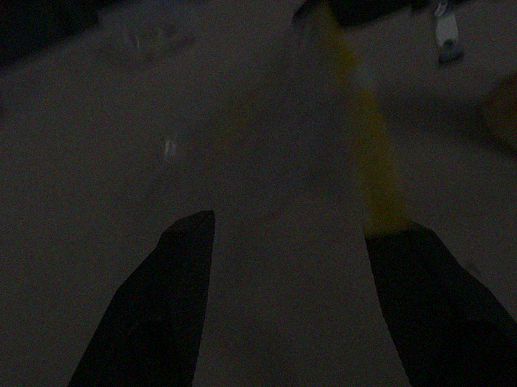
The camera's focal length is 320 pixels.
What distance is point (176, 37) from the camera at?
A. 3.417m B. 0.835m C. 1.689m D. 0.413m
D. 0.413m

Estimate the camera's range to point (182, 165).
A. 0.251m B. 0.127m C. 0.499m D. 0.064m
A. 0.251m

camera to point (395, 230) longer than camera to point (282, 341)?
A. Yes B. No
B. No

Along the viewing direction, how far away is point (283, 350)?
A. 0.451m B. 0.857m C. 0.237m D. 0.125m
D. 0.125m

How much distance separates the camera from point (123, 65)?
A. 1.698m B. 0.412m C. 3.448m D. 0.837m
B. 0.412m

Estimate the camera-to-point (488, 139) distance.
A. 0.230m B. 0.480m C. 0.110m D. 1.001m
A. 0.230m

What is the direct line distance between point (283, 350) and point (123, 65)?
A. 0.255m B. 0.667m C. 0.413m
C. 0.413m

